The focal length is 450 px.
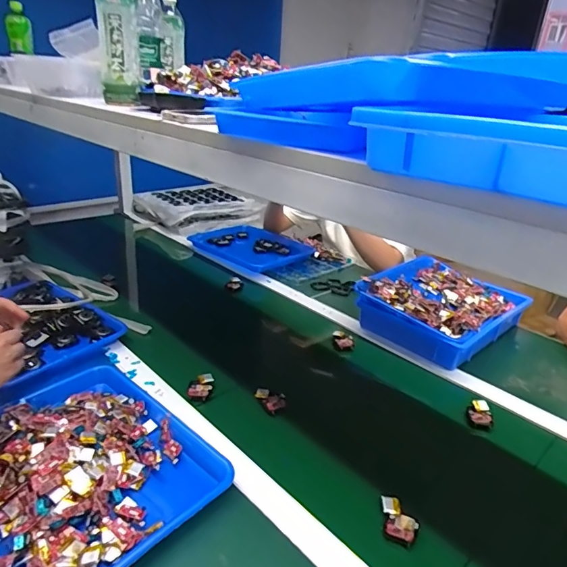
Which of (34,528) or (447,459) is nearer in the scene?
(34,528)

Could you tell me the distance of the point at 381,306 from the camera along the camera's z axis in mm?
881

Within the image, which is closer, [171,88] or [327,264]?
[171,88]

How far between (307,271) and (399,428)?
52.9 cm

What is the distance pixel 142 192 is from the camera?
162.1 centimetres

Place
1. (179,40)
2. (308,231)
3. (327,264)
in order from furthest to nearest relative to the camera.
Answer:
(308,231)
(327,264)
(179,40)

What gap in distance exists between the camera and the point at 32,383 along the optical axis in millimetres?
706

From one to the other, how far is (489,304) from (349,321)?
0.983ft

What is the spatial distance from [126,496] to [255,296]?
2.051 ft

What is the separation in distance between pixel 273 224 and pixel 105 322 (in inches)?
24.44

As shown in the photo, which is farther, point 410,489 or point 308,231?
point 308,231

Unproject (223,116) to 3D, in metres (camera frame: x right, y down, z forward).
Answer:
(-0.058, -0.163, 0.436)

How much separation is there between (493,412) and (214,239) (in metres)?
0.875

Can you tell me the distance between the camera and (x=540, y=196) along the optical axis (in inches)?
10.49

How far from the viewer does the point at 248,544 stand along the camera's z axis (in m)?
0.491

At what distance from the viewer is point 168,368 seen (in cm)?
89.4

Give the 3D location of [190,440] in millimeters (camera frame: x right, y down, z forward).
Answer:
(-124, 210, 595)

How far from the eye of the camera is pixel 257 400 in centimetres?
69.6

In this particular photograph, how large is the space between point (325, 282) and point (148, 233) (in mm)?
671

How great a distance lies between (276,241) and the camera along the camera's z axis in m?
1.262

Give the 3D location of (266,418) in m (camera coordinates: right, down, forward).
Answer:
(-0.026, 0.208, 0.686)

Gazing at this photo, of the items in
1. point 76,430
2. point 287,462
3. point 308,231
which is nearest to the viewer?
point 76,430

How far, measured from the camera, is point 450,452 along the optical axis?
0.736 m
